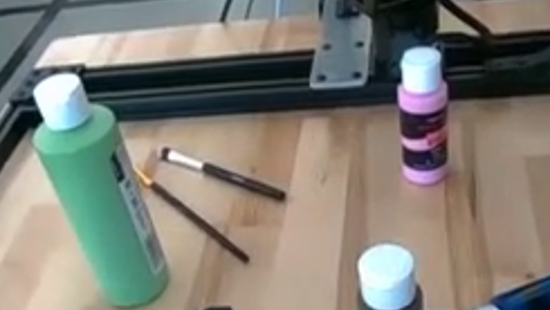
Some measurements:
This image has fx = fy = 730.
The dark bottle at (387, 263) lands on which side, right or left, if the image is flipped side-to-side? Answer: left
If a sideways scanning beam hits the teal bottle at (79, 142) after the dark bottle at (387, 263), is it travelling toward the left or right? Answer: left
